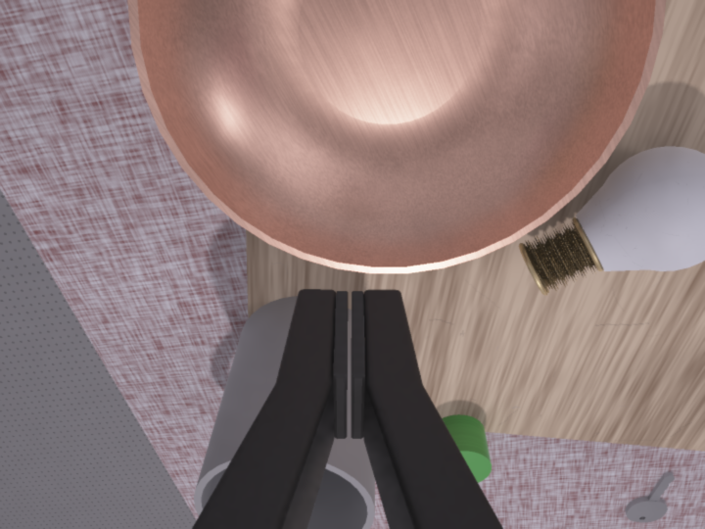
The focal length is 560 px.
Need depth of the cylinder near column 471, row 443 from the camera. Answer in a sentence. It's roughly 0.319 meters from the lens.
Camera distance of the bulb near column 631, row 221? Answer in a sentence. It's 0.210 meters away.
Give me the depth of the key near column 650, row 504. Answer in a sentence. The key near column 650, row 504 sits about 0.376 meters away.
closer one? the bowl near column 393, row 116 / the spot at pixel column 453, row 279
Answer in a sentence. The bowl near column 393, row 116 is closest.
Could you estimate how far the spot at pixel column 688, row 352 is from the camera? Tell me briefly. 0.300 meters, roughly.
